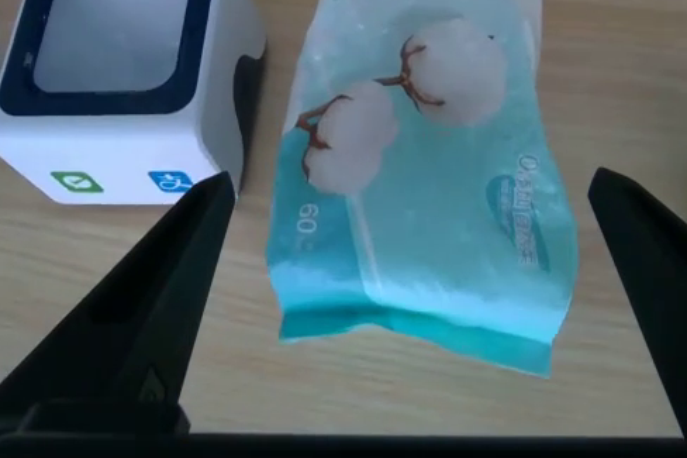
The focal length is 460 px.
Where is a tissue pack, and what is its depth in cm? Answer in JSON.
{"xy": [424, 268], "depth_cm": 15.4}
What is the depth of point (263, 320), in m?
0.209
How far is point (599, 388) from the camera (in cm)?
18.8
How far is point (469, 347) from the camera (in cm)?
16.4
